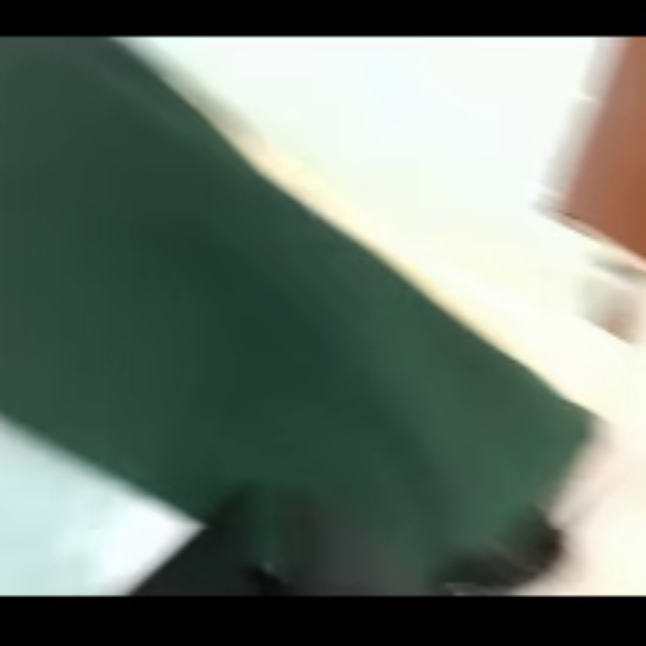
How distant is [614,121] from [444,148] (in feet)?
0.307

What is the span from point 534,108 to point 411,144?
74 mm

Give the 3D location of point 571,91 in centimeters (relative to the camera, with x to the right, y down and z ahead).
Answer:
(14.2, -13.3, 46.1)

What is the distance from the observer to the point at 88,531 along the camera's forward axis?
0.463 meters

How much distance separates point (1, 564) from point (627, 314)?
16.46 inches

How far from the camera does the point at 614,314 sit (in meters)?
0.483

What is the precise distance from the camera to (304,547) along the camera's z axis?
153mm

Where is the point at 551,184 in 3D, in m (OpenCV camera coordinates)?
(0.134, -0.081, 0.468)

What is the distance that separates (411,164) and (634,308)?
16.3cm

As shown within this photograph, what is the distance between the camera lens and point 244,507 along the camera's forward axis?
17.4 centimetres

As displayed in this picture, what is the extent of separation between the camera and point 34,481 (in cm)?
45.5

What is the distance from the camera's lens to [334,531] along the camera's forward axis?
0.160m

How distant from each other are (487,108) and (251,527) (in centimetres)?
35.7

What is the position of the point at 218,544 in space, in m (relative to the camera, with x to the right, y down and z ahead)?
(-0.021, 0.044, 0.149)

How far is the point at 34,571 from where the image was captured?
18.29 inches

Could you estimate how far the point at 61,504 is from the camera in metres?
0.459

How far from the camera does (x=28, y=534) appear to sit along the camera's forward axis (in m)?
0.460

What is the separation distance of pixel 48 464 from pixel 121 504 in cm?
5.1
